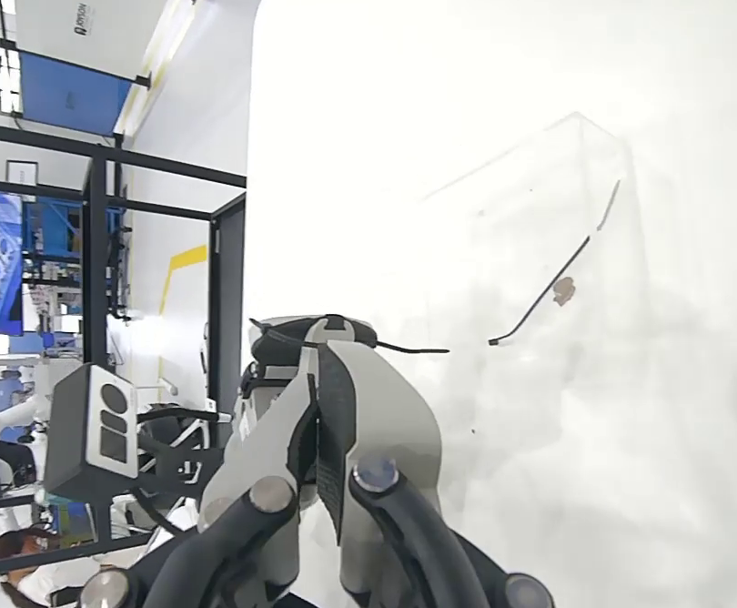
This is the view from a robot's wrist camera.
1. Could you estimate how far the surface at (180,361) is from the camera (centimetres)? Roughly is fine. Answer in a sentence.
The surface at (180,361) has a depth from the camera of 312 centimetres.
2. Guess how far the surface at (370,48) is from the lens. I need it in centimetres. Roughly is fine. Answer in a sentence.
The depth at the surface at (370,48) is 38 centimetres.
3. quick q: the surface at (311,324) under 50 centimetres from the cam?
yes
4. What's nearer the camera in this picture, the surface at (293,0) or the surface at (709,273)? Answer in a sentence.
In the depth comparison of the surface at (293,0) and the surface at (709,273), the closer one is the surface at (709,273).
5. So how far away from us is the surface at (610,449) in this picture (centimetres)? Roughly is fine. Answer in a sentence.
In this image, the depth of the surface at (610,449) is roughly 21 centimetres.
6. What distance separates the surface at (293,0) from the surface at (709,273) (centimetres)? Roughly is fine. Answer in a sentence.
As the crow flies, the surface at (293,0) to the surface at (709,273) is 52 centimetres.
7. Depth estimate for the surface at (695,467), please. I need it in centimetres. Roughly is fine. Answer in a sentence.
The estimated depth of the surface at (695,467) from the camera is 18 centimetres.
